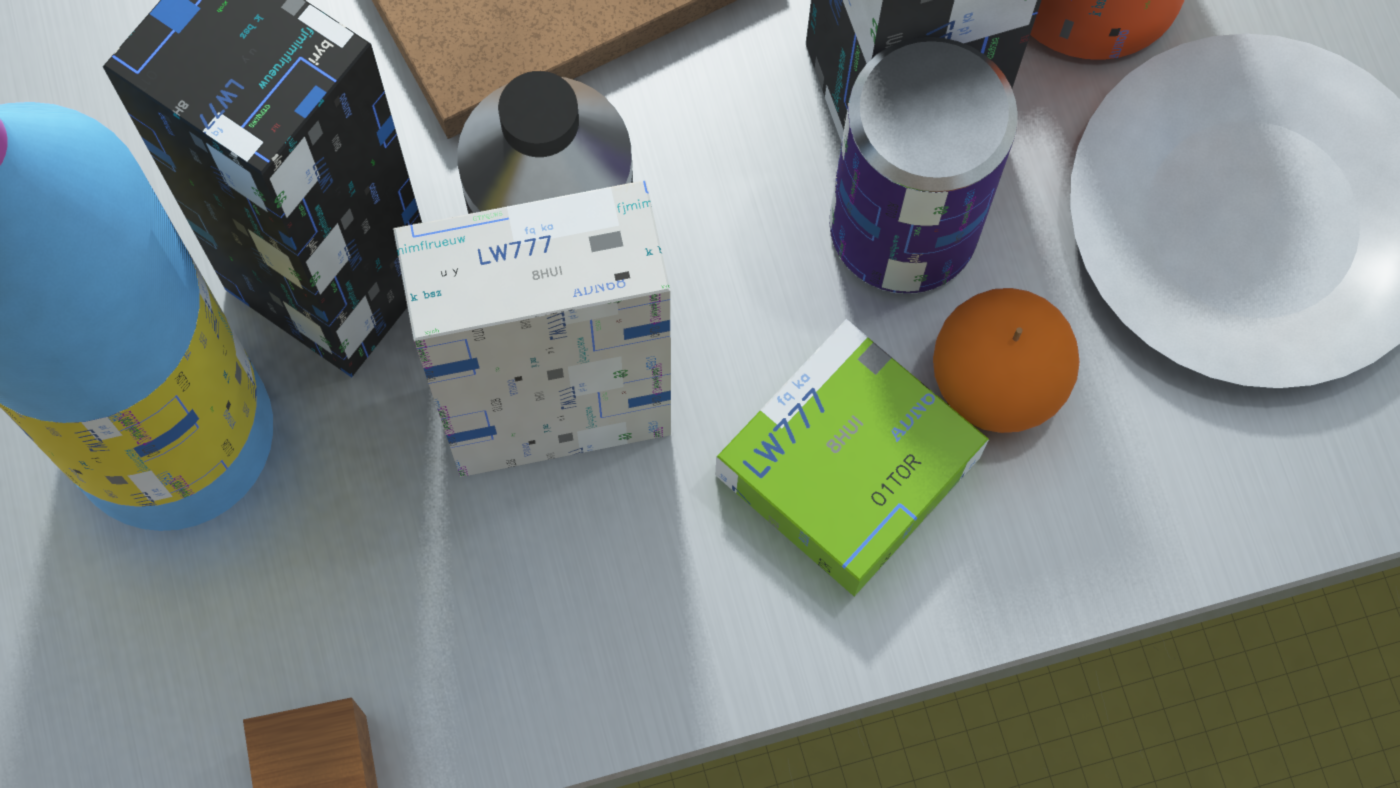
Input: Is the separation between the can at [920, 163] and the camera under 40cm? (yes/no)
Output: No
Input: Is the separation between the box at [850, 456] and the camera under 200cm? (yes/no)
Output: Yes
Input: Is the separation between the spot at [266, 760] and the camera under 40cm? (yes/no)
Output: No
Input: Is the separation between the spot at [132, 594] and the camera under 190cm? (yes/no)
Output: Yes
